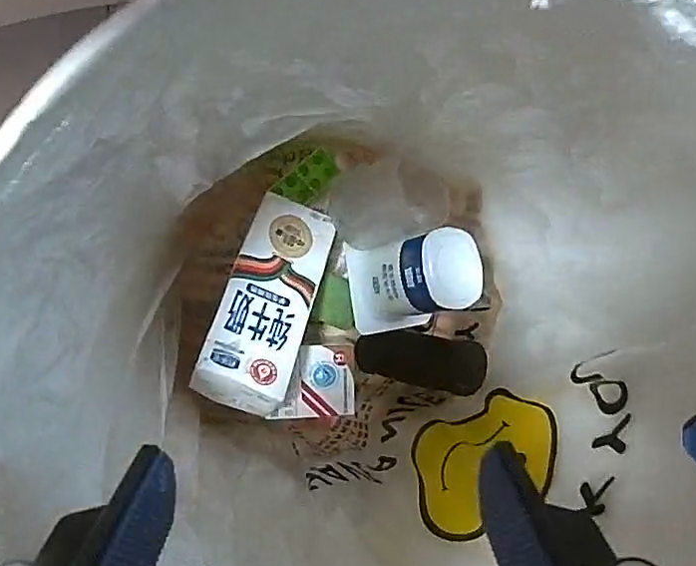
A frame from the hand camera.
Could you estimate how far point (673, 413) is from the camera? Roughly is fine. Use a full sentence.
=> In this image, the depth of point (673, 413) is roughly 22 centimetres.
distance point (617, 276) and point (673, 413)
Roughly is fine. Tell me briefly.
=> Straight-line distance, point (617, 276) to point (673, 413): 6 centimetres.
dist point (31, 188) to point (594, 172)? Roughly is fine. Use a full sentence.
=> Point (31, 188) and point (594, 172) are 21 centimetres apart.
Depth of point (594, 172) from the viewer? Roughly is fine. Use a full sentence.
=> Seen from the camera, point (594, 172) lies at a depth of 23 centimetres.
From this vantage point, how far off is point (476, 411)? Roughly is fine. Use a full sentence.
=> Seen from the camera, point (476, 411) lies at a depth of 33 centimetres.
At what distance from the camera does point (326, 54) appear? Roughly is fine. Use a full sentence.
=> Point (326, 54) lies at roughly 15 centimetres from the camera.
